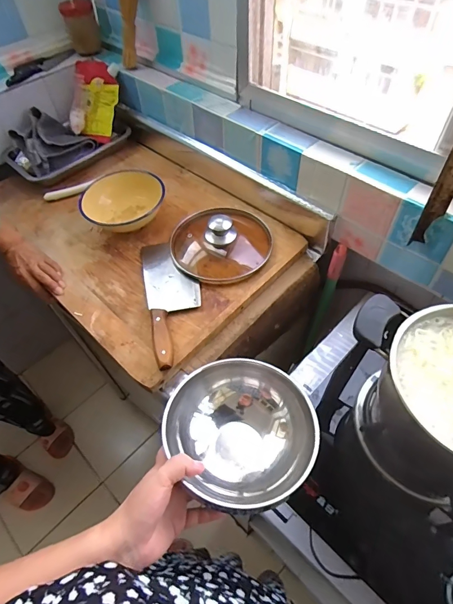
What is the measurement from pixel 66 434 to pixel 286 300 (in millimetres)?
1046

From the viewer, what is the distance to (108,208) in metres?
0.777

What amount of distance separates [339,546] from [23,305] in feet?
4.012

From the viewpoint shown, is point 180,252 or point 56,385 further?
point 56,385

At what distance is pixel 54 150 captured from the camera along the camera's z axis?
2.848 feet

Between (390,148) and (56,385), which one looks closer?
(390,148)

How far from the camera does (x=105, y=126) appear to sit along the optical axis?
3.098ft

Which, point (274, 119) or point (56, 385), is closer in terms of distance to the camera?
point (274, 119)

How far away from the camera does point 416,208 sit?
57.7 centimetres

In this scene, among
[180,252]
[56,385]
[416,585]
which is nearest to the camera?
[416,585]

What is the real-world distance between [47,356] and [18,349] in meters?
0.129

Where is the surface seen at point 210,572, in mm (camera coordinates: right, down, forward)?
(-18, 300, 402)

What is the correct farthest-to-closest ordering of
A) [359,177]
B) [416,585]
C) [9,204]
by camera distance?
1. [9,204]
2. [359,177]
3. [416,585]

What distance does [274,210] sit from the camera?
2.569 ft

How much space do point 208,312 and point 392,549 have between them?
437mm

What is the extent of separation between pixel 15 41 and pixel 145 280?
75.5 centimetres

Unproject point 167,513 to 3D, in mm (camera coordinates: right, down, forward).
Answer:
(-62, 223, 382)

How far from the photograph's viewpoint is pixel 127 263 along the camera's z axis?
73.4 cm

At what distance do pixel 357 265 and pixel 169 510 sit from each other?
0.635 meters

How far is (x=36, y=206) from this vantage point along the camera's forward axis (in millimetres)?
863

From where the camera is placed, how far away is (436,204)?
21.43 inches

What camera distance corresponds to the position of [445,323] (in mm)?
496

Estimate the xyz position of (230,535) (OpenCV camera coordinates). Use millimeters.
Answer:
(11, 718, 1112)
